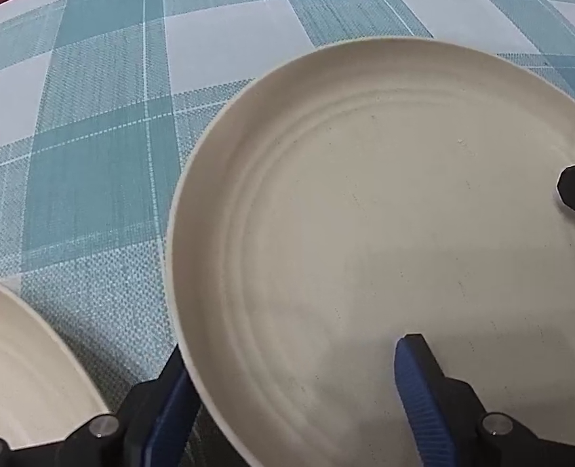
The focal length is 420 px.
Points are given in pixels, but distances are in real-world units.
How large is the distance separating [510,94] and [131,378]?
0.19m

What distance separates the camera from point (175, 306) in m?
0.10

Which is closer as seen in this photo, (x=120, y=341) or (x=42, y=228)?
(x=120, y=341)

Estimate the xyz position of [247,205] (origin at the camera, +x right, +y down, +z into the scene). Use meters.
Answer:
(-0.014, -0.010, 0.140)

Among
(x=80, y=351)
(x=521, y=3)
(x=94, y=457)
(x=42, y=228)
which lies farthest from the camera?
(x=521, y=3)

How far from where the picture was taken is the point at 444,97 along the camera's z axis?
0.543 feet

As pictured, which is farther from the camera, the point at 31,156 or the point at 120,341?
the point at 31,156

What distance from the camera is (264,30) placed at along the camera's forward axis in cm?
21.0

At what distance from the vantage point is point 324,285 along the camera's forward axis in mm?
134

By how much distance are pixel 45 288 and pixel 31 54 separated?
0.546ft

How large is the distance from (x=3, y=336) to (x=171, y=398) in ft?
0.26

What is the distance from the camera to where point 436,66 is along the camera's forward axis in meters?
0.16

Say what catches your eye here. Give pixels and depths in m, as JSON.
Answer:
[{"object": "worktop", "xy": [89, 111], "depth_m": 0.181}, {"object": "large cream plate", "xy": [414, 260], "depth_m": 0.139}]

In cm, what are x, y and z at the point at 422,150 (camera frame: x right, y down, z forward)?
(5.4, -3.3, 15.8)

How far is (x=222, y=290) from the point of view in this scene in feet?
0.41

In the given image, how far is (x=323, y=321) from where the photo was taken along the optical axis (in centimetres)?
12.8

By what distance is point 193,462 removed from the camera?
0.11 meters

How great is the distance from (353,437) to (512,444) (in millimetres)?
54
